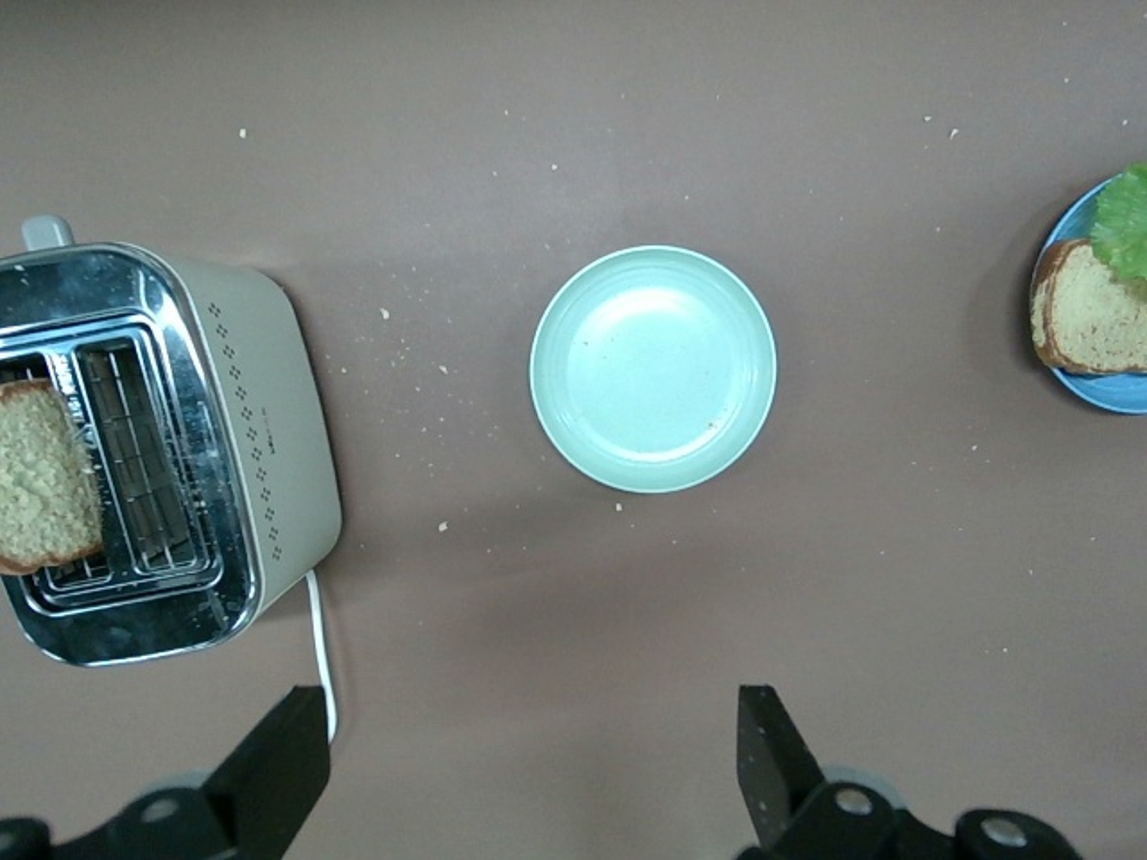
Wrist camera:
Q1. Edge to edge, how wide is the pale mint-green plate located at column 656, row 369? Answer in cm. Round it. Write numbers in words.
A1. twenty centimetres

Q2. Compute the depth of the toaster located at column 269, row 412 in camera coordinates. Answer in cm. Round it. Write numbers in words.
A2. forty-seven centimetres

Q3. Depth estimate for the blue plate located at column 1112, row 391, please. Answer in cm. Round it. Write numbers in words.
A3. fifty-seven centimetres

